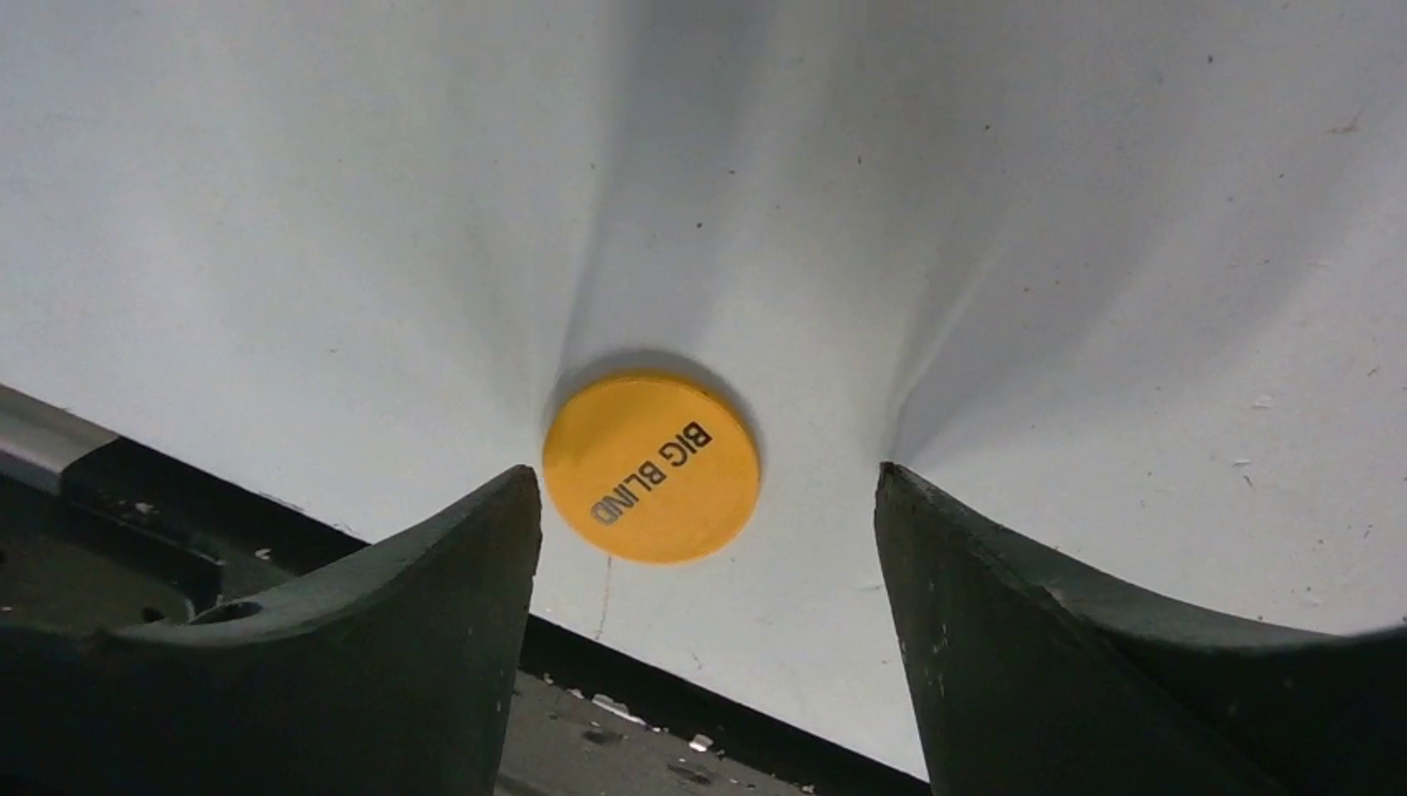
What does the yellow disc at (652, 471) measure across?
=> 4.7 centimetres
how far away is the yellow disc at (652, 471) from the camera in this shot
=> 15.5 centimetres
